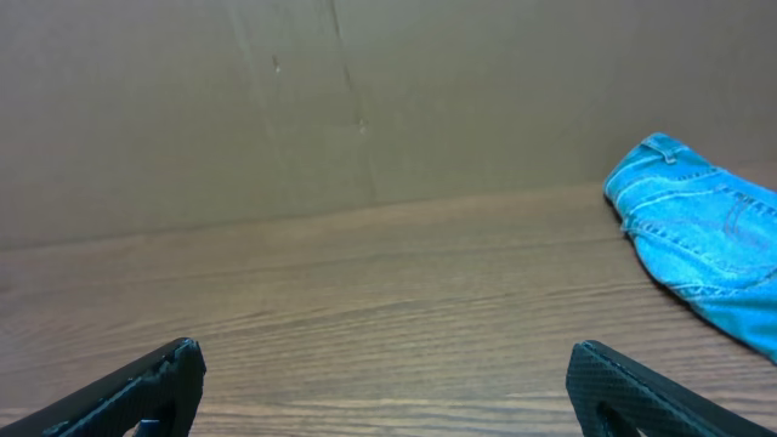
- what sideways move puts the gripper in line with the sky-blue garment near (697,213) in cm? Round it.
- Right: 32cm
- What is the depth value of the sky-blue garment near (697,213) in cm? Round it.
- 40cm
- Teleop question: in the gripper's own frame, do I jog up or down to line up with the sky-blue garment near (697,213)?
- Down
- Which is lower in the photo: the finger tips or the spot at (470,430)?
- The spot at (470,430)
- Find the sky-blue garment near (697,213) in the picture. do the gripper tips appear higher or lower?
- Lower
